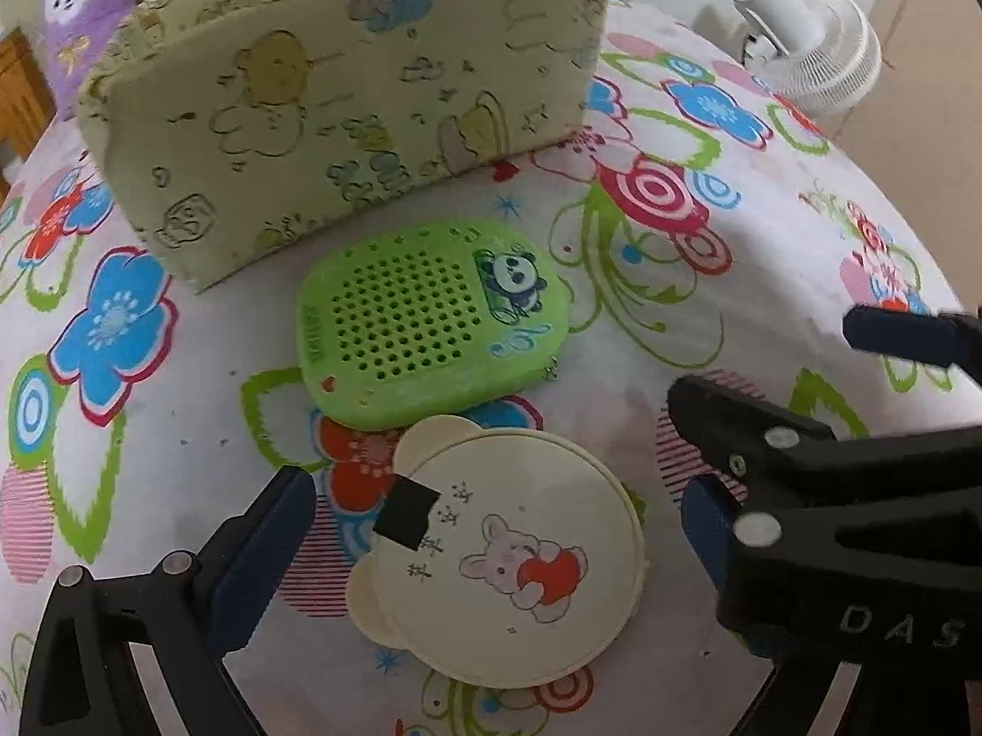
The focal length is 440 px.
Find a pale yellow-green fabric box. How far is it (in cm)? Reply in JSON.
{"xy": [340, 107], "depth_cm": 12.1}
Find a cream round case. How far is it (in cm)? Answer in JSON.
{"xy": [502, 552], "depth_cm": 10.6}
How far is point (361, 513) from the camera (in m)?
0.117
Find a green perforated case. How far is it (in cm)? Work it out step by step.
Location: (430, 319)
Opposite edges: (298, 362), (561, 279)
Span in pixels = √((561 - 298)² + (362 - 279)²) = 276 px
True span ≈ 9.2 cm
Depth = focal length · true span / span in pixels = 440 · 9.2 / 276 = 14.7 cm
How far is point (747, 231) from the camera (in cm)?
18.3
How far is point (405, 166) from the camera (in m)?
0.160
